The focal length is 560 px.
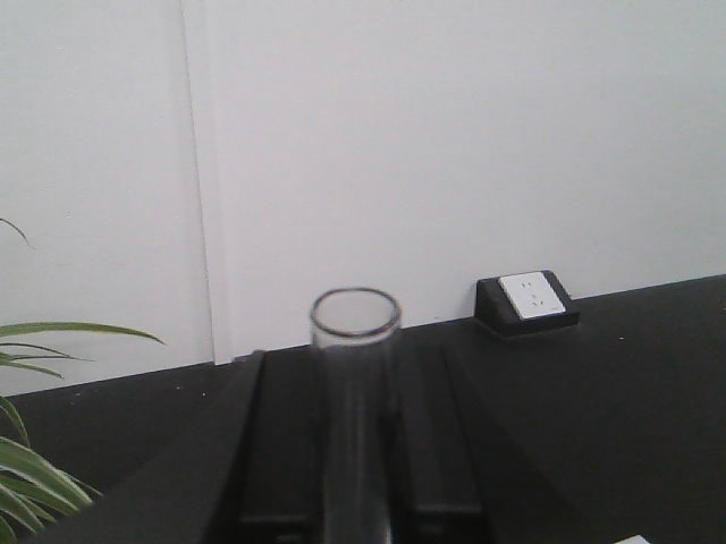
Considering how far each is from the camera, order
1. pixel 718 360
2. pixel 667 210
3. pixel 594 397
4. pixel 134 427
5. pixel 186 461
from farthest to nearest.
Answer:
1. pixel 667 210
2. pixel 718 360
3. pixel 594 397
4. pixel 134 427
5. pixel 186 461

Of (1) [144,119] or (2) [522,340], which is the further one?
(2) [522,340]

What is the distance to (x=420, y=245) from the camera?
2.948 feet

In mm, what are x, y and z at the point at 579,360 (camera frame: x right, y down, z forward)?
(337, 165, 829)

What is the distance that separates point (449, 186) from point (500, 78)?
18.0cm

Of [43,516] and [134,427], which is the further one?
[134,427]

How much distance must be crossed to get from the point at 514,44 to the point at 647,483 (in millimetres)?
620

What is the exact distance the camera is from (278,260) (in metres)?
0.820

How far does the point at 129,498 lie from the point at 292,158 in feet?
2.404

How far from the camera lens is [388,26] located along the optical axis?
2.560 feet

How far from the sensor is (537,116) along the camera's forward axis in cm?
90.6

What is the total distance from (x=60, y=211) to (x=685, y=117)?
1.030 m

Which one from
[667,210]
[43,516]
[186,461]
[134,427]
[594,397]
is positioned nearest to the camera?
[186,461]

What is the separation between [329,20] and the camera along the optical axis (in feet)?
2.461

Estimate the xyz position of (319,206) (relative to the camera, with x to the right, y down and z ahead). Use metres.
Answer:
(-0.045, -0.062, 0.819)

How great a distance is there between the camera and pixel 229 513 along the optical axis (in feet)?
0.236

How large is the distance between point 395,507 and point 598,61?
98.6 centimetres

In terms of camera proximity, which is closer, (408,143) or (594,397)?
(594,397)

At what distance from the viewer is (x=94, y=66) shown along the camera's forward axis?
0.668 m

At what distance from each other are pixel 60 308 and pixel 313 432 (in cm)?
74.2

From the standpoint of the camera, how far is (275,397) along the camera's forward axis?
10.2 centimetres

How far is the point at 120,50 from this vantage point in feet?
2.209

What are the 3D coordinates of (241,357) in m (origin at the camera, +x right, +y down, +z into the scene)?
(-0.163, 0.163, 0.839)
